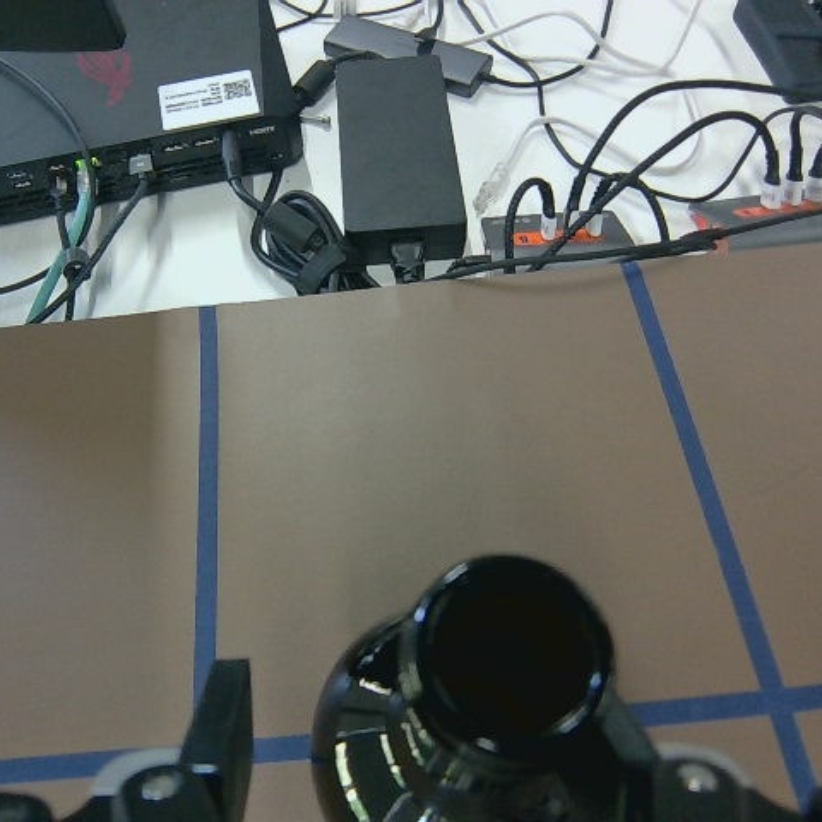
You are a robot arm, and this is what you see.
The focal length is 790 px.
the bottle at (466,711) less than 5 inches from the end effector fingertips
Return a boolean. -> true
